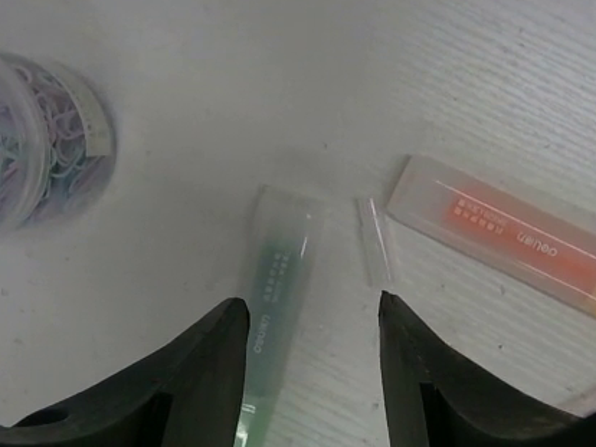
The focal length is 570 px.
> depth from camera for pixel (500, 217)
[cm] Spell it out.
Eighteen centimetres.
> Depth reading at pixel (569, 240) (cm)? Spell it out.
Eighteen centimetres.
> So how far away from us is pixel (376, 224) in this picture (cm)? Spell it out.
Twenty centimetres.
